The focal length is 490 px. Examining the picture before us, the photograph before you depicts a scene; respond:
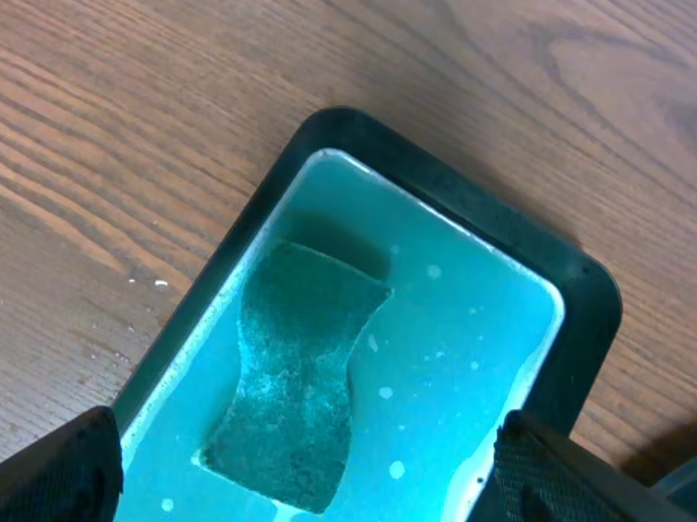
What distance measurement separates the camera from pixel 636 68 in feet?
1.091

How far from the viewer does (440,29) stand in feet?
1.019

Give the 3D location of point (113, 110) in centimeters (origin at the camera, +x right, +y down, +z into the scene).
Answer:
(-13.2, -8.4, 26.3)

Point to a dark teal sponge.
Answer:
[294,366]

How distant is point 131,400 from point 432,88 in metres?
0.246

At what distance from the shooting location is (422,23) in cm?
30.9

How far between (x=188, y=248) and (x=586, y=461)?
0.732 ft

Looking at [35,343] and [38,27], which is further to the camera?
[38,27]

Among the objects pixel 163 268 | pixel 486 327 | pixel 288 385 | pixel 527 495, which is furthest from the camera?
pixel 486 327

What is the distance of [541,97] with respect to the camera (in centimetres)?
31.6

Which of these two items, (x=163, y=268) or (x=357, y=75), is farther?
(x=357, y=75)

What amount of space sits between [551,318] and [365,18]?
8.28 inches

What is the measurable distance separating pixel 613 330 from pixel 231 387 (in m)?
0.193

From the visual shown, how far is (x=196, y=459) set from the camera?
235 millimetres

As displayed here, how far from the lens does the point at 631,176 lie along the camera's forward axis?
1.044 ft

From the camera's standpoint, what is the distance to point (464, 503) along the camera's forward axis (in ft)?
0.850

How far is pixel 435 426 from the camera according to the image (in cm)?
26.3

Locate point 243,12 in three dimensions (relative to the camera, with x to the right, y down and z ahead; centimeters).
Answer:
(-6.4, -14.9, 28.9)
